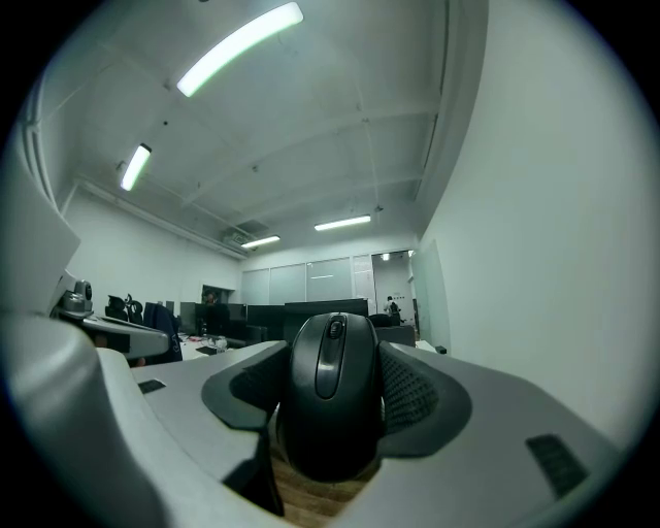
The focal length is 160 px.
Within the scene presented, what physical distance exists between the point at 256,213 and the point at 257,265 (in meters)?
1.904

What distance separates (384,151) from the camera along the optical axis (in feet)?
9.102

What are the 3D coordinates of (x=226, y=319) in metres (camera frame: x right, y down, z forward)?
(-1.164, 0.592, 1.462)

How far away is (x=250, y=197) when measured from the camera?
3831 mm

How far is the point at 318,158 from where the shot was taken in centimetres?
292.4

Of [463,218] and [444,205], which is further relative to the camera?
[444,205]

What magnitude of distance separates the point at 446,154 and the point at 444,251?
182.2 cm

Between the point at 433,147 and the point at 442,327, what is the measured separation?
11.612 feet

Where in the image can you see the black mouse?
(332, 397)

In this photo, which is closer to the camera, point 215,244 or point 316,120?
point 316,120

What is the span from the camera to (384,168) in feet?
10.618

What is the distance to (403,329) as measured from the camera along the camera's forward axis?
1017 mm

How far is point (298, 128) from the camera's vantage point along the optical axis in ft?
6.937

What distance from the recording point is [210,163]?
96.71 inches

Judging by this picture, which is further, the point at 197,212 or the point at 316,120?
the point at 197,212

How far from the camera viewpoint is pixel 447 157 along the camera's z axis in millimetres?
2139

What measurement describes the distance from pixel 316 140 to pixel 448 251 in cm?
311.3

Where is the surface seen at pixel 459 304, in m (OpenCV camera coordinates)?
(1.931, 0.610, 1.972)
